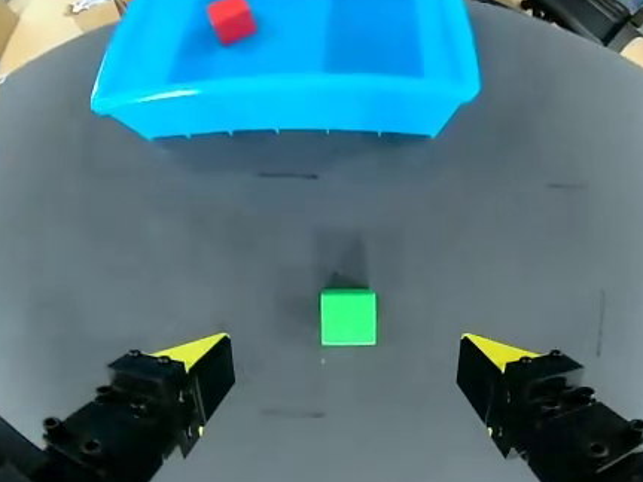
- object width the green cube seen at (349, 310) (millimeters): 29
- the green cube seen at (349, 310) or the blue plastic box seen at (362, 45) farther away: blue plastic box
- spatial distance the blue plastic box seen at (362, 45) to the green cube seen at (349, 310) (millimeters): 187
